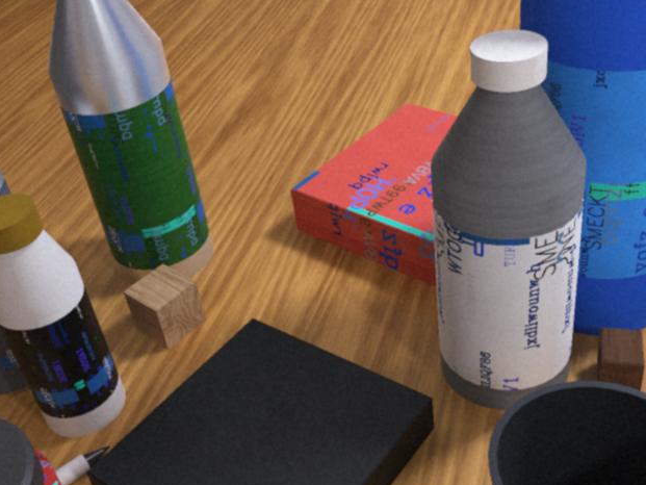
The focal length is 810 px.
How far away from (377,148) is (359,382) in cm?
20.6

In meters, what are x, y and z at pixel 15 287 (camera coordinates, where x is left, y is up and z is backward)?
(0.141, -0.021, -0.369)

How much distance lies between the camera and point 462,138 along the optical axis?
1.116 feet

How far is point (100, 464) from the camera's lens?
37.9 centimetres

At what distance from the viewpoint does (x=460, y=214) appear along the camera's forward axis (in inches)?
13.64

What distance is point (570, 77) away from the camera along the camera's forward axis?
0.36 meters

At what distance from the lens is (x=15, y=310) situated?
14.66 inches

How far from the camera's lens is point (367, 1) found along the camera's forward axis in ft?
2.85

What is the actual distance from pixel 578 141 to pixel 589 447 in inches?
5.48

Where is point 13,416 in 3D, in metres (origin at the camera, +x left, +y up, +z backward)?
(0.171, -0.096, -0.443)

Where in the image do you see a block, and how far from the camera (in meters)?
[621, 357], 0.391 meters

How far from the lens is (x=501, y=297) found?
362 mm

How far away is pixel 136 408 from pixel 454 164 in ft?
0.72

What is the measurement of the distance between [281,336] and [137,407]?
0.09 m

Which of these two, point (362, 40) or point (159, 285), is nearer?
point (159, 285)

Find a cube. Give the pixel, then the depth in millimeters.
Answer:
[165,306], 458 millimeters

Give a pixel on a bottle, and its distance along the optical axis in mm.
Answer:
(507,228), 339 mm

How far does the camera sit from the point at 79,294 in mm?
392
